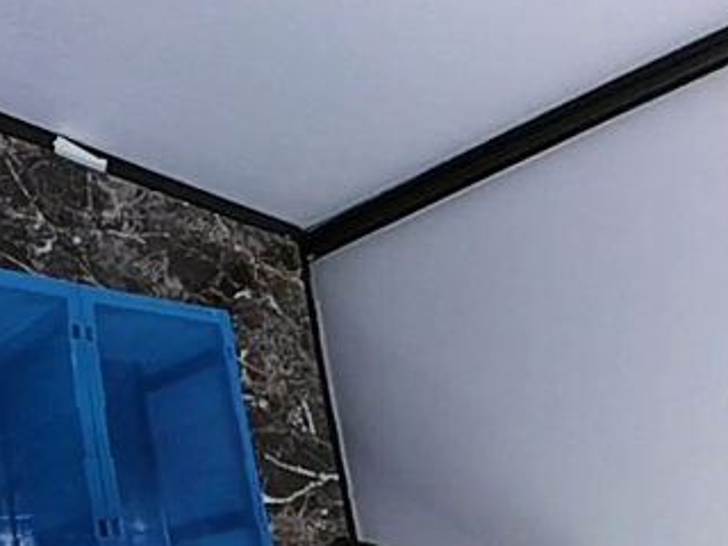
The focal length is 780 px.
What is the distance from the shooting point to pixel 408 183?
0.967 metres

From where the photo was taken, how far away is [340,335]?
1014 mm

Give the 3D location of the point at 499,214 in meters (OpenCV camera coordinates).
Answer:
(0.160, -0.069, 0.913)

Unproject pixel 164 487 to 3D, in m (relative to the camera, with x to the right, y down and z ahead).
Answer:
(-0.175, 0.186, 0.651)

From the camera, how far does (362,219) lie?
39.40 inches

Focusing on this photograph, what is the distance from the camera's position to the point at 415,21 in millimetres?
687

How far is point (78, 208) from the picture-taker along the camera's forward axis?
2.309 feet

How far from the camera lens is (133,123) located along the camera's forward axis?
74.8cm

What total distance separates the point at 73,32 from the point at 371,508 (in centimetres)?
63.4

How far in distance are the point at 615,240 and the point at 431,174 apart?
0.247 meters

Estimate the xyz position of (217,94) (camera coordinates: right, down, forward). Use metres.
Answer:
(-0.143, -0.171, 0.735)

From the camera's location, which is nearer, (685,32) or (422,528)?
(685,32)

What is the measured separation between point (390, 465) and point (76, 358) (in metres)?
0.505

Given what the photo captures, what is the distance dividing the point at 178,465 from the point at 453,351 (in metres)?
0.378

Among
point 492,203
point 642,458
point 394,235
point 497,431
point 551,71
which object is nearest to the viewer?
point 642,458

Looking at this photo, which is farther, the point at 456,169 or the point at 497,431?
the point at 456,169

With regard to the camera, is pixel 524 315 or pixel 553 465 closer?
pixel 553 465

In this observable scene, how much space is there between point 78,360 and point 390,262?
0.540 metres

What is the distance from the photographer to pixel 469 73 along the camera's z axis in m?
0.778

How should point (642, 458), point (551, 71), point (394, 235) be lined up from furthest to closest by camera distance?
point (394, 235), point (551, 71), point (642, 458)

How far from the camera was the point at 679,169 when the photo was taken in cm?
78.7

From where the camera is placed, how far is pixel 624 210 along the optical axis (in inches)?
32.13

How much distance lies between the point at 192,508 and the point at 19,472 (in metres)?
0.157
